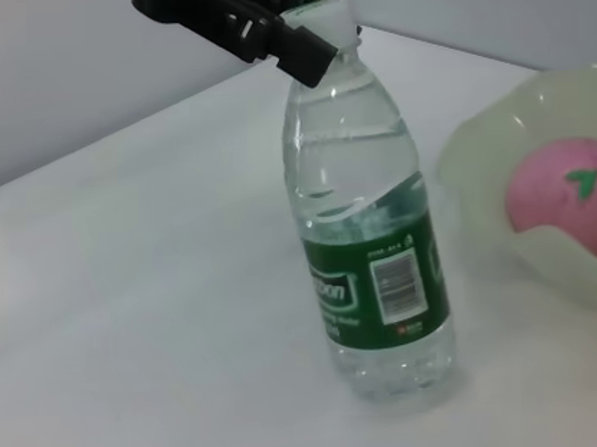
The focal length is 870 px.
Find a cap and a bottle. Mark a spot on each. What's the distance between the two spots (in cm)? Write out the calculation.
Cap: pixel (328, 17), depth ≈ 35.6 cm
Bottle: pixel (353, 178), depth ≈ 36.8 cm
Gap across the image ≈ 6.6 cm
Depth gap = 36.8 - 35.6 = 1.2 cm
Distance = sqrt(gap across the image^2 + depth gap^2) = sqrt(6.6^2 + 1.2^2) = 6.7 cm
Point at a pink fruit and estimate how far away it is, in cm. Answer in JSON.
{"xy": [577, 186], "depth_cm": 44.0}
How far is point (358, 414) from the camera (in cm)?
42.3
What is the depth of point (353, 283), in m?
0.388
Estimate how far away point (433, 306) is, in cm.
39.7
